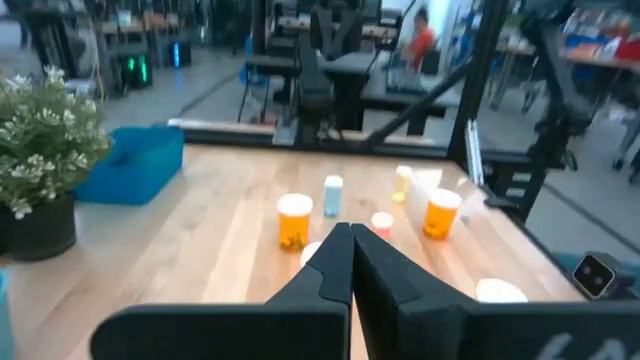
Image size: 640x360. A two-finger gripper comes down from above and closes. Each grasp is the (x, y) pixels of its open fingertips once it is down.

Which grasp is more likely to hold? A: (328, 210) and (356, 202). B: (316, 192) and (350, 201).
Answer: B

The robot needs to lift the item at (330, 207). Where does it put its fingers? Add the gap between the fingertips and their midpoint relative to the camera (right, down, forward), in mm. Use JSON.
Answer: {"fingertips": [[318, 195], [346, 199]], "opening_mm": 45, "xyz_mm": [16, 22, 518]}

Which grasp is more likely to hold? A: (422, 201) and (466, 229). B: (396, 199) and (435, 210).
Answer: A

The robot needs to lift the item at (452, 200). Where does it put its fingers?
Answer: [[420, 208], [462, 220]]

